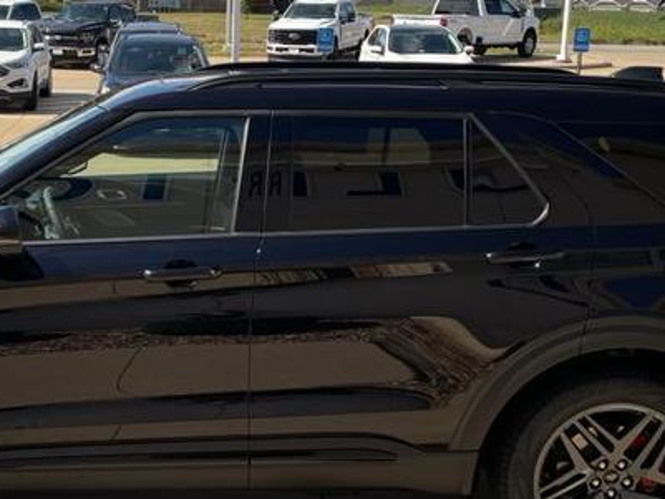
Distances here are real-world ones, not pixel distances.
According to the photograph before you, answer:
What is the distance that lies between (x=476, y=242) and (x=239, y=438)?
101cm

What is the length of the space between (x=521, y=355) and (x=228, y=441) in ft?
3.28

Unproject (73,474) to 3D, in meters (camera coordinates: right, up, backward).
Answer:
(-0.86, -0.75, -3.68)

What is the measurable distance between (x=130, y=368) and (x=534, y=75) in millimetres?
1754

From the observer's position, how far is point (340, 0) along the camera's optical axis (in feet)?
111

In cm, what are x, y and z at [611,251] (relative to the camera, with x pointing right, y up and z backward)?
(91, -1, -388)

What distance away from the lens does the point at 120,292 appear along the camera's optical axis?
358 cm

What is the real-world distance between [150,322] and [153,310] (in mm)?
40

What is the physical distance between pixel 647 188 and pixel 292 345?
1.33 meters

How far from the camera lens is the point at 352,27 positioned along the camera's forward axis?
33.5 meters

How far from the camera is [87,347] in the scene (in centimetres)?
359

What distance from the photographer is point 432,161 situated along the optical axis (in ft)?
12.7

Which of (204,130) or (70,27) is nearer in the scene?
(204,130)

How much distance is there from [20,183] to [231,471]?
1.20 meters

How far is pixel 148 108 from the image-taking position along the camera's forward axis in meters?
3.80

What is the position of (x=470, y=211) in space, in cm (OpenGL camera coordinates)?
(45, 13, -386)

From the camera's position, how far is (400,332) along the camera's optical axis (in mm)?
3744

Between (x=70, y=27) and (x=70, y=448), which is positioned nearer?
(x=70, y=448)

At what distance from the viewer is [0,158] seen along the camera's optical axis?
4.09 meters

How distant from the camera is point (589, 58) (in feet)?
122
